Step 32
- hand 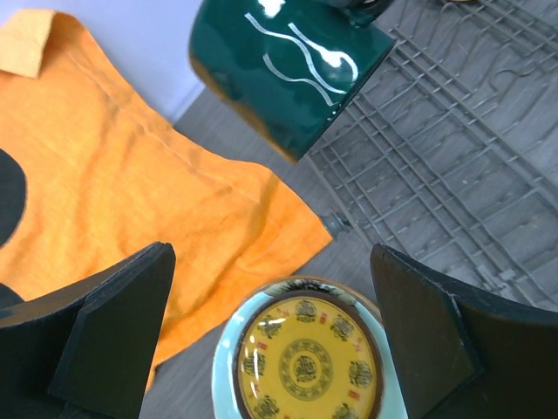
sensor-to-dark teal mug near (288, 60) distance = 157 millimeters.
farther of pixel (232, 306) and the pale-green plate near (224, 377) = Pixel (232, 306).
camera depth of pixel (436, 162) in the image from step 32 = 368 millimeters.
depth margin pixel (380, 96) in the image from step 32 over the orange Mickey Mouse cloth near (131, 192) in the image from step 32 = 62 millimeters.
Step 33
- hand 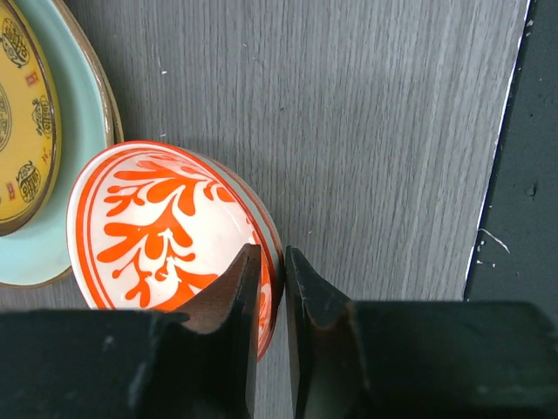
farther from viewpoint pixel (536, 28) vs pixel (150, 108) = Pixel (150, 108).
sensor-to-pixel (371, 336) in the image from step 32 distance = 307 millimeters.
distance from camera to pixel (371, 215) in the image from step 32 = 380 millimeters.
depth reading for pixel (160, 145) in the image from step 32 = 407 millimeters.
